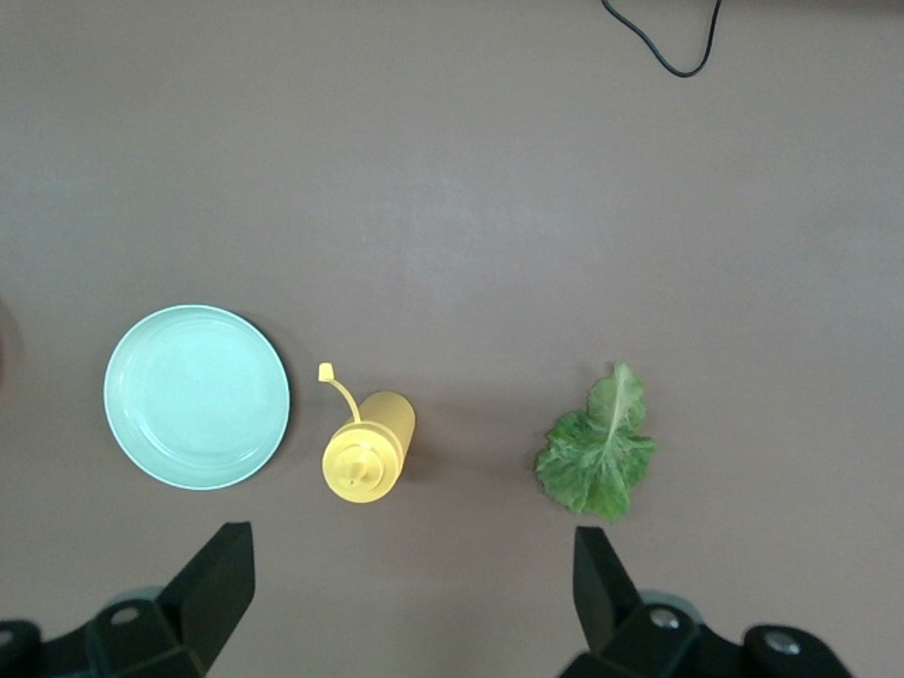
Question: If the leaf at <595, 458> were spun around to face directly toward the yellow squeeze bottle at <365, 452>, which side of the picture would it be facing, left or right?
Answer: Left

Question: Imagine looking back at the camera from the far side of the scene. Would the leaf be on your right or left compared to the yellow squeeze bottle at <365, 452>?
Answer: Left

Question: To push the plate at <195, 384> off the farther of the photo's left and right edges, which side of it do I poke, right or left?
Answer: Left

